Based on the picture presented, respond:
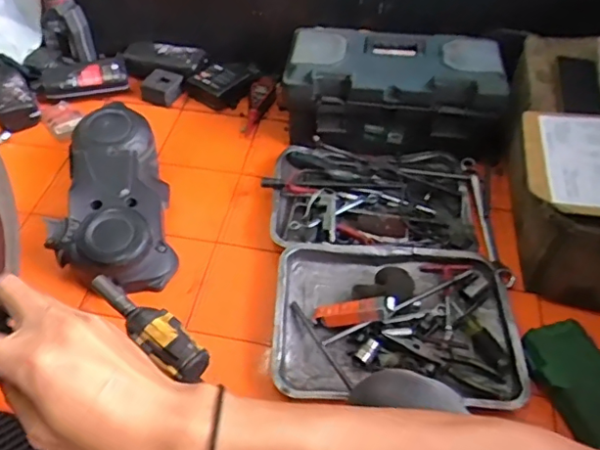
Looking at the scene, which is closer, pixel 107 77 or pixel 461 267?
pixel 461 267

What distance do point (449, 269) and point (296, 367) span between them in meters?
0.322

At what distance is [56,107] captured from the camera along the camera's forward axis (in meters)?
1.276

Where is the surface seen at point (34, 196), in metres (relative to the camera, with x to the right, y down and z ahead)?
(-0.619, -0.067, 1.268)

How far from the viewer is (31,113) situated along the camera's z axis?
49.38 inches

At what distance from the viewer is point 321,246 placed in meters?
1.008

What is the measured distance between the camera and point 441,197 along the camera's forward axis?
110.6 centimetres

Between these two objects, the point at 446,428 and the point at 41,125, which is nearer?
the point at 446,428

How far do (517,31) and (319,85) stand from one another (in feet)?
1.396

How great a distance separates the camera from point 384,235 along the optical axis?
1046 millimetres

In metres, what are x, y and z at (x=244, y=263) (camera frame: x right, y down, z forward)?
(-0.104, 0.072, 1.034)

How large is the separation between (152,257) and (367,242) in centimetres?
39.0

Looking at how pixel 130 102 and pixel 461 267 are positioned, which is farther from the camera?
pixel 130 102

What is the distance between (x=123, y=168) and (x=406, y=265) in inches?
22.08

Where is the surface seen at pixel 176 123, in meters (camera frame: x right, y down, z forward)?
(-0.297, -0.244, 1.328)

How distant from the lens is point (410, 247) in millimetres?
1022

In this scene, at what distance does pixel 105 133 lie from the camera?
1.102 meters

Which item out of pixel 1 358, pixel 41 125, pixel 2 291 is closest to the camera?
pixel 1 358

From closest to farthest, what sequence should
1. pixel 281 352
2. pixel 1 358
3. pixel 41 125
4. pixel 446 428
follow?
1. pixel 1 358
2. pixel 446 428
3. pixel 281 352
4. pixel 41 125

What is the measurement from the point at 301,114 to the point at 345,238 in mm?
284

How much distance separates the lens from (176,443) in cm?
31.2

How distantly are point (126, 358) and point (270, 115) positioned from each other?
3.397ft

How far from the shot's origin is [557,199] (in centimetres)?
91.5
